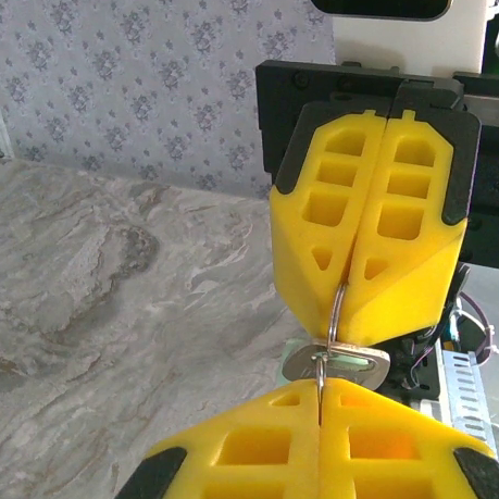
Q: how far should the hand go to the side and up or down to be in front of the key near (363, 366)
A: right 1.1 centimetres, up 0.1 centimetres
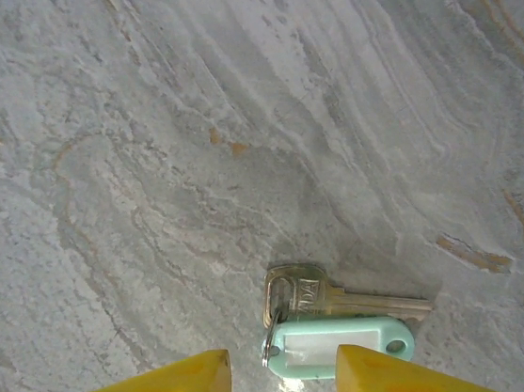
Q: how far should the hand go to the side and up or down to be in front of the brass key
A: right 0.5 centimetres, up 0.3 centimetres
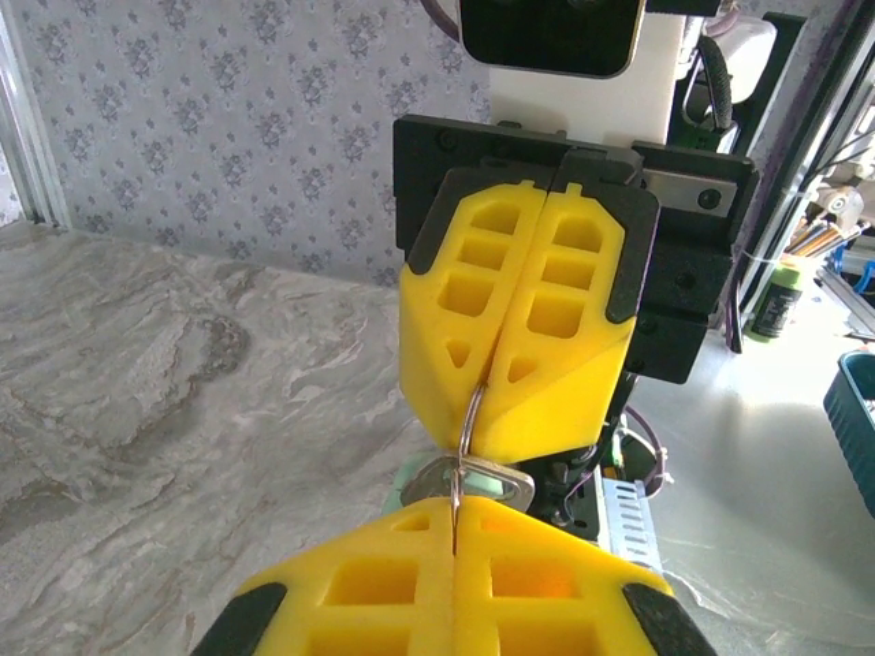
Q: how far should the hand go to the side and up or down to be in front of the key
A: right 0.6 centimetres, up 0.4 centimetres
